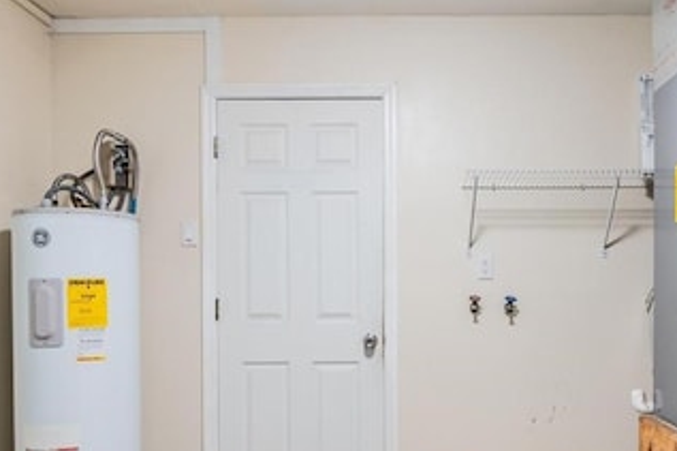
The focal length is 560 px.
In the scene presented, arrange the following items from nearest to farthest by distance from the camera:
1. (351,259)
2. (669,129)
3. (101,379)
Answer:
(669,129), (101,379), (351,259)

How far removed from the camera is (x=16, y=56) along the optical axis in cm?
275

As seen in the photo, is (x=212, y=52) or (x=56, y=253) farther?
(x=212, y=52)

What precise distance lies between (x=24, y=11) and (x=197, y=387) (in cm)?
180

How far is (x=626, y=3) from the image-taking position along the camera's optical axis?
2.48 metres

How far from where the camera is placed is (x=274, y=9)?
2776mm

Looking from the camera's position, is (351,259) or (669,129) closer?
(669,129)

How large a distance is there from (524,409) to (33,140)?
2.53 m

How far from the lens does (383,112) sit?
8.88ft

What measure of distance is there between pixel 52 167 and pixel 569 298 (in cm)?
249

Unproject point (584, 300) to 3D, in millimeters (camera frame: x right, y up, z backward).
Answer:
(1147, -350, -2441)

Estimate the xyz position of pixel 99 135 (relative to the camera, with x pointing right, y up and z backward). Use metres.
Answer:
(-1.01, 0.36, -2.73)

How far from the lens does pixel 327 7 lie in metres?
2.72

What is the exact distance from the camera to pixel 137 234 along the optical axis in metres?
2.47

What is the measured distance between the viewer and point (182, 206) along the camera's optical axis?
2.80m

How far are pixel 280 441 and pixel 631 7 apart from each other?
8.33 feet

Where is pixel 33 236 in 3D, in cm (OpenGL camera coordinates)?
(-108, -7, -223)

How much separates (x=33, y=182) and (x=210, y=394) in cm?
122

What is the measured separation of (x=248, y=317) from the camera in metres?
2.69

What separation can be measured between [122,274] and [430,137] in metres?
1.44

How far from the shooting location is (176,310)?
9.00ft

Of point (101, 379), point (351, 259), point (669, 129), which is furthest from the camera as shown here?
point (351, 259)

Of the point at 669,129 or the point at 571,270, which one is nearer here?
the point at 669,129
